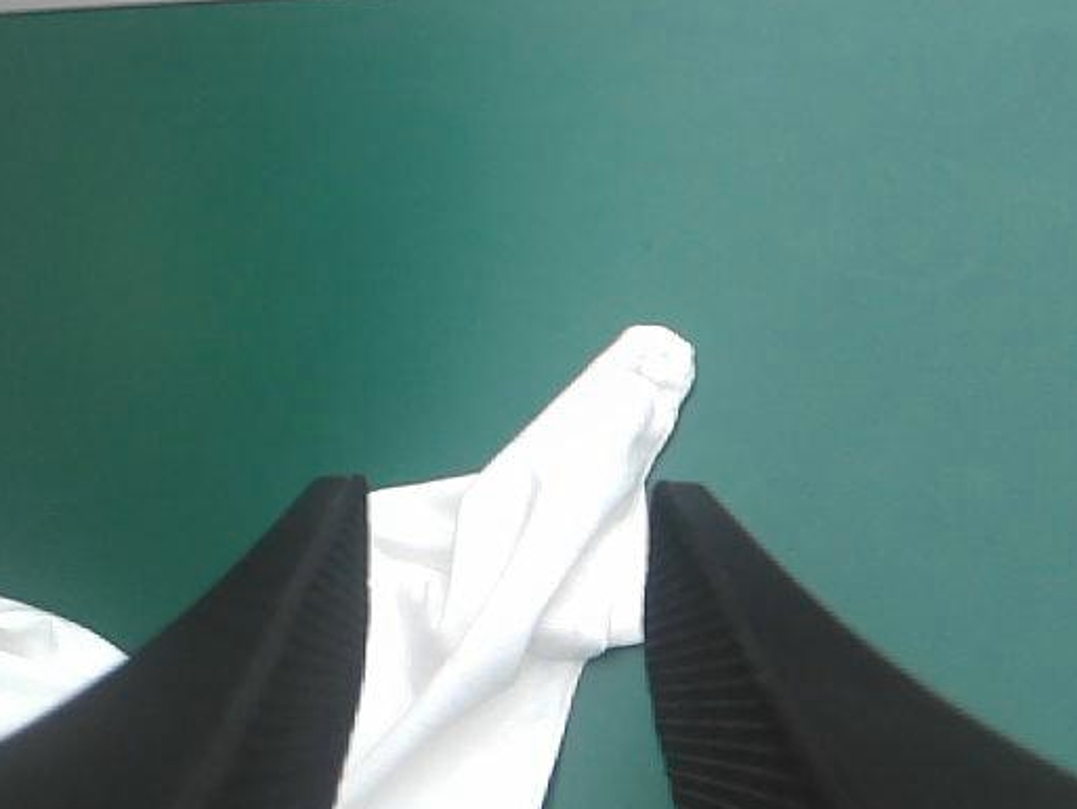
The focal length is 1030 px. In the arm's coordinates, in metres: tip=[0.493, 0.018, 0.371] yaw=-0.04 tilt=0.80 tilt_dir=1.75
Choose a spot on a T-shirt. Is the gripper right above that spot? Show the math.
T-shirt: pixel (611, 402)
Spot straight below the gripper: (661, 679)
Error right in the picture ≈ -0.013 m
Error up in the picture ≈ 0.101 m
Picture right, in the arm's axes = (cos(yaw), sin(yaw)) = (cos(-0.04), sin(-0.04)) = (0.999, -0.040)
Picture up, in the arm's axes = (-sin(yaw), cos(yaw)) = (0.040, 0.999)
Move = error right × picture right + error up × picture up = -0.013 × (0.999, -0.040) + 0.101 × (0.040, 0.999) = (-0.009, 0.101) m
Goal = tip + move = (0.493, 0.018) + (-0.009, 0.101) = (0.484, 0.119) m
Distance to move = √((-0.009)² + 0.101²) = 0.101 m
Lined up (within 0.02 m)? 0.101 ≥ 0.02, so no
